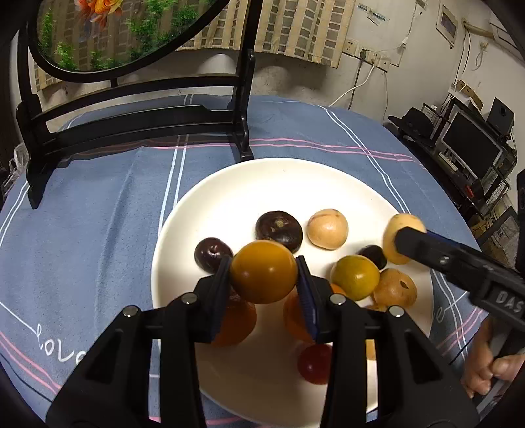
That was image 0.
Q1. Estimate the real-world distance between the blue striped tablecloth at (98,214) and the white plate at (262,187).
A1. 18.5 centimeters

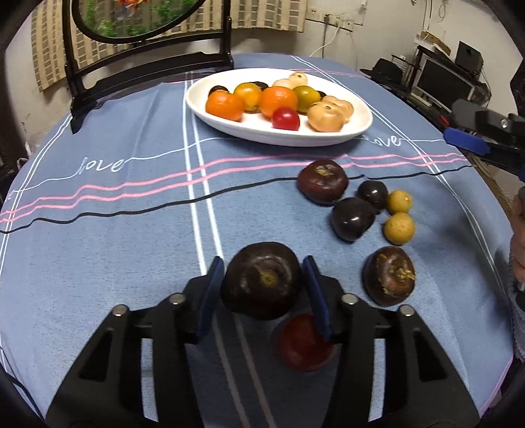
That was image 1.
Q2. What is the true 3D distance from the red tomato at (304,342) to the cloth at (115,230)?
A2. 15.1 centimeters

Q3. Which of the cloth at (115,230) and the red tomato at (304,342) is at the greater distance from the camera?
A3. the cloth

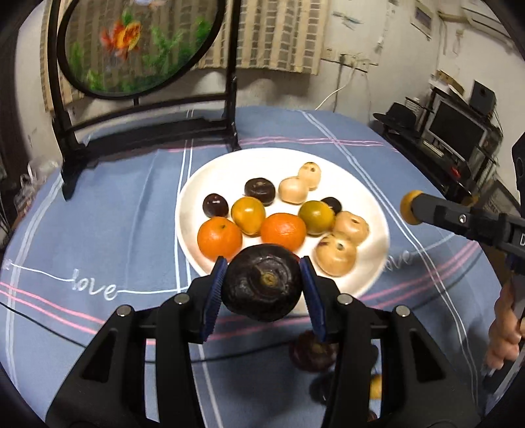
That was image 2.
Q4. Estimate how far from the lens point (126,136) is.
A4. 29.4 centimeters

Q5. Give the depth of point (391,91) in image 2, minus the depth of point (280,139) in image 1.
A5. 80.5 centimeters

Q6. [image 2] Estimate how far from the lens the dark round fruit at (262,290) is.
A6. 9.9 centimeters

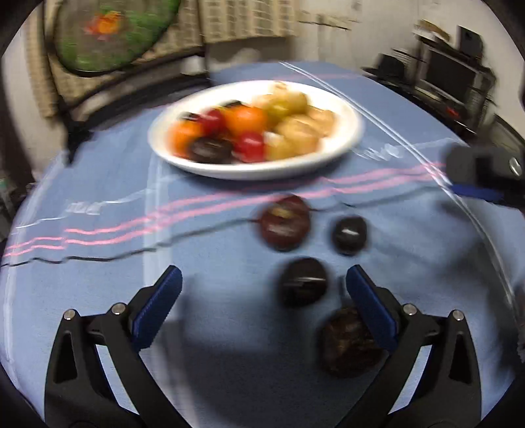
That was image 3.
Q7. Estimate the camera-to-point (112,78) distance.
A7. 25.6 centimeters

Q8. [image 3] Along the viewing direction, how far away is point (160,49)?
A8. 57.6 centimeters

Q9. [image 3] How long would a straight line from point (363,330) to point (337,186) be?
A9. 12.7 centimeters

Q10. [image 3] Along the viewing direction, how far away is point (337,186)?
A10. 17.7 centimeters

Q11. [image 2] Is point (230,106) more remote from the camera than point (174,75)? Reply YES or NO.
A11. YES

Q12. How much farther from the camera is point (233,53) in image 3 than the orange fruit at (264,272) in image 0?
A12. 70.2 centimeters

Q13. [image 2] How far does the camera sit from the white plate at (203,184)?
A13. 25.5 centimeters

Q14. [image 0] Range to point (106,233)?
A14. 15.4 centimeters

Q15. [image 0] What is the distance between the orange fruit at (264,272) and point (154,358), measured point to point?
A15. 10.9 centimeters

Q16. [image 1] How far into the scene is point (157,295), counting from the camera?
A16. 10.6 centimeters

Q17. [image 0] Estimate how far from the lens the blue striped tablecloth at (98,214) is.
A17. 16.6 centimeters

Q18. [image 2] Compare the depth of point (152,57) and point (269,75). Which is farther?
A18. point (269,75)

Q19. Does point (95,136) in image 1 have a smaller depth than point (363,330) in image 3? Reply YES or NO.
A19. NO

